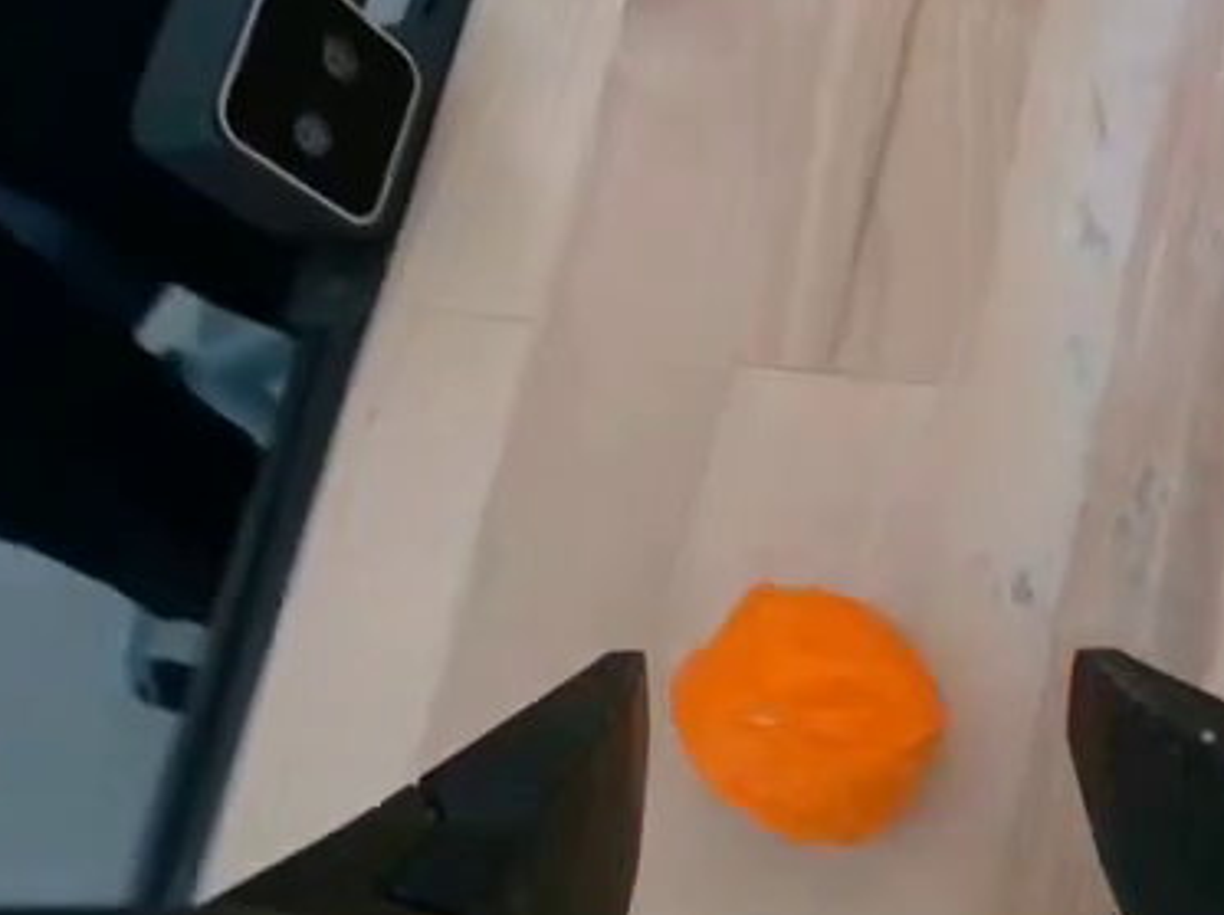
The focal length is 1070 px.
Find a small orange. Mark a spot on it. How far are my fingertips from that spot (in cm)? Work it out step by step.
Where the fingertips would meet: at (856, 693), depth ≈ 10.9 cm
Small orange: at (808, 713), depth ≈ 16.0 cm
Ahead = object depth - fingertip depth = 16.0 - 10.9 = 5.1 cm
Right of the fingertips ≈ -0.2 cm
Down from the fingertips ≈ 1.2 cm
Total distance = √(ahead² + right² + down²) = √(5.1² + (-0.2)² + 1.2²) = 5.2 cm
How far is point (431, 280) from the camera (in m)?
0.241
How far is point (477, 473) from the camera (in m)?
0.224
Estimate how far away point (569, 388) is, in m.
0.221
